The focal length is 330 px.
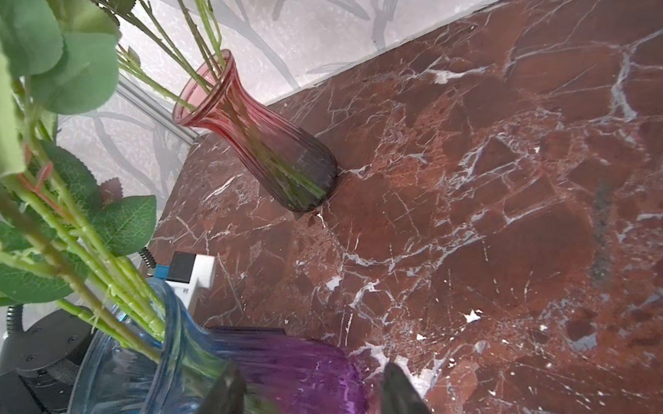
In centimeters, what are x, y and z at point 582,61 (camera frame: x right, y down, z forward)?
(25.7, -14.2, 35.9)

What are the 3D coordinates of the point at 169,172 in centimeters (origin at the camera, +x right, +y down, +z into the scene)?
(-44.9, -8.8, 88.6)

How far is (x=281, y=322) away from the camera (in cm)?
43.4

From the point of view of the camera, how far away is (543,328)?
11.14 inches

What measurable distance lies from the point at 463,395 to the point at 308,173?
0.282 m

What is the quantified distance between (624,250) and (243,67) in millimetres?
667

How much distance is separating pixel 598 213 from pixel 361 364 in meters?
0.246

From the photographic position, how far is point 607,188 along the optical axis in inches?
11.77

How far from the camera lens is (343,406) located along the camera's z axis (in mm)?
318

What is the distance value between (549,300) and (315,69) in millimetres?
543

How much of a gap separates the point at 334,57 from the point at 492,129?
0.358 m

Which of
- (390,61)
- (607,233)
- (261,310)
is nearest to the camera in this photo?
(607,233)

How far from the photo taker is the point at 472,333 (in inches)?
12.16

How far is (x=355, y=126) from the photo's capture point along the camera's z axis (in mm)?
520

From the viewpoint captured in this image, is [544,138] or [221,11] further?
[221,11]

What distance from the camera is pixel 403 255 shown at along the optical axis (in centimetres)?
37.8

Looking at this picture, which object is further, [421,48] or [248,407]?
[421,48]

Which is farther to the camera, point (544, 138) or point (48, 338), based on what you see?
point (544, 138)

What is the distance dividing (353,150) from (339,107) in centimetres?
10.5

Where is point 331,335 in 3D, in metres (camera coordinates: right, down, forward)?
(-0.002, 0.133, 0.386)

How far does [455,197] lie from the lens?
14.68 inches

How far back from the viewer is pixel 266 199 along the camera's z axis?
1.870 ft

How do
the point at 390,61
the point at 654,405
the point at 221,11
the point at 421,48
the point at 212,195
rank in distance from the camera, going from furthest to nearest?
the point at 212,195 → the point at 221,11 → the point at 390,61 → the point at 421,48 → the point at 654,405
